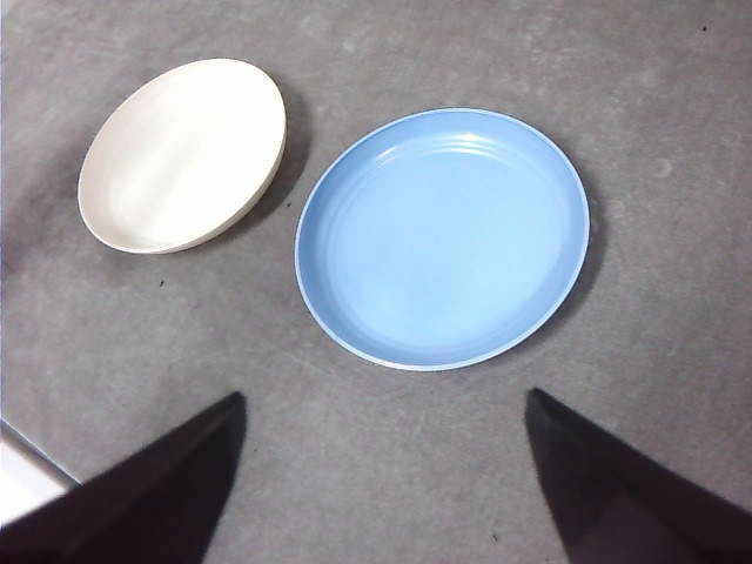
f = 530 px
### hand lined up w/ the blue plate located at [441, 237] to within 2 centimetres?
no

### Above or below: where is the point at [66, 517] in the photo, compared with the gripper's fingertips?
below

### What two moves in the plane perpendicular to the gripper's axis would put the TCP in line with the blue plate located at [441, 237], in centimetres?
right: 3.9 centimetres; down: 3.6 centimetres

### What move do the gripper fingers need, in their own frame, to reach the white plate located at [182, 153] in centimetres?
left: 18.4 centimetres; up: 0.5 centimetres; forward: 38.8 centimetres

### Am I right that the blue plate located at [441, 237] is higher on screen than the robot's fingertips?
yes

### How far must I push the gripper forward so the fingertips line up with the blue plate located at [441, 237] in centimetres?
approximately 25.8 centimetres

